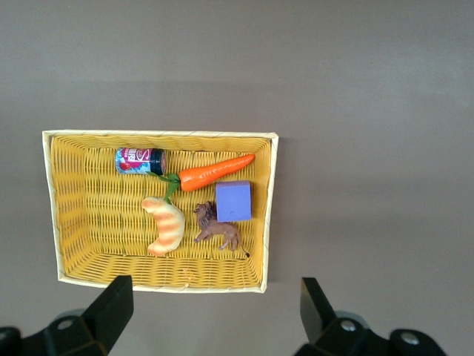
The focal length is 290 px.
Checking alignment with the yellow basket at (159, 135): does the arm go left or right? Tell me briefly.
left

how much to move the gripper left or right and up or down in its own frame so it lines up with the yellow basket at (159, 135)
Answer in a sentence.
It's 11.7cm left and 9.5cm up.

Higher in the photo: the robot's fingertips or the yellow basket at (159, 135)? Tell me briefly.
In the photo, the yellow basket at (159, 135) appears higher than the robot's fingertips.

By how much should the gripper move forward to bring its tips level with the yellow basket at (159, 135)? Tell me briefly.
Roughly 32.4cm ahead of the tips.

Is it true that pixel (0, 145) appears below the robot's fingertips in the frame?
No.

